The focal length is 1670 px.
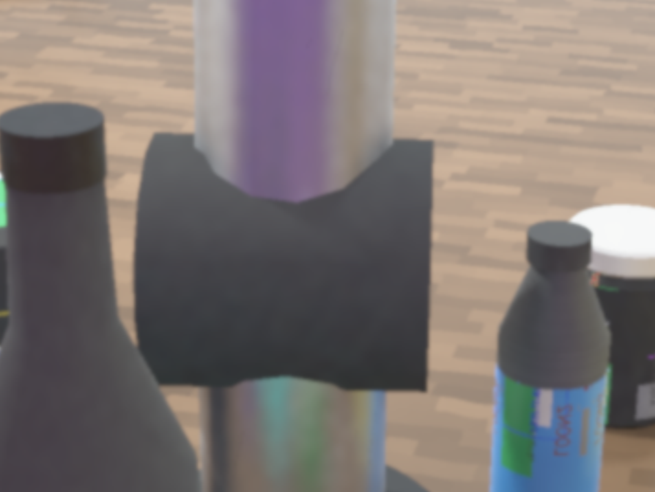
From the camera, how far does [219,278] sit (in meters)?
0.667

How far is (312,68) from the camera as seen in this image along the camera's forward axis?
659mm

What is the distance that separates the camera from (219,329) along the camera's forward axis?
2.210ft

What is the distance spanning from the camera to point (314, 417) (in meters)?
0.703

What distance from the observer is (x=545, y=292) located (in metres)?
0.747

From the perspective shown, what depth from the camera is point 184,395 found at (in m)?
0.956

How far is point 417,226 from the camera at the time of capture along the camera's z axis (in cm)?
66.5
